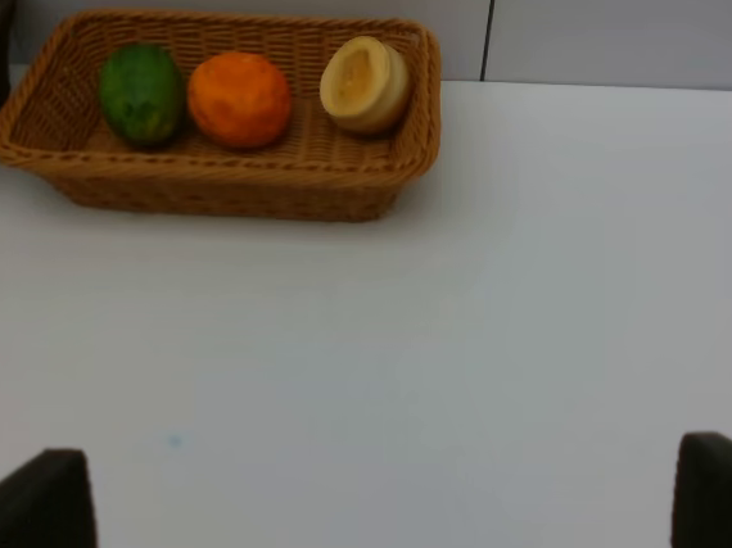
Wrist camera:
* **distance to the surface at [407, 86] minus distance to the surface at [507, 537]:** 184 mm
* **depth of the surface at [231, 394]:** 459 mm
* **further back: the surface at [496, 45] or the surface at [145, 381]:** the surface at [496, 45]
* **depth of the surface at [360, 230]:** 556 mm
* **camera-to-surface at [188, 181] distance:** 500 mm
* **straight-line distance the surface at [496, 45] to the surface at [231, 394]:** 382 mm
